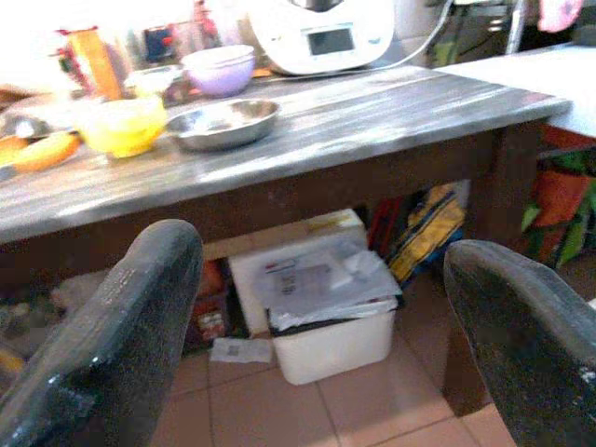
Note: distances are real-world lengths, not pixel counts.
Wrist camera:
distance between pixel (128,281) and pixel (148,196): 348 mm
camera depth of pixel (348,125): 494 mm
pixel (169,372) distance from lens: 78 mm
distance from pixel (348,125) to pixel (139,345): 463 mm
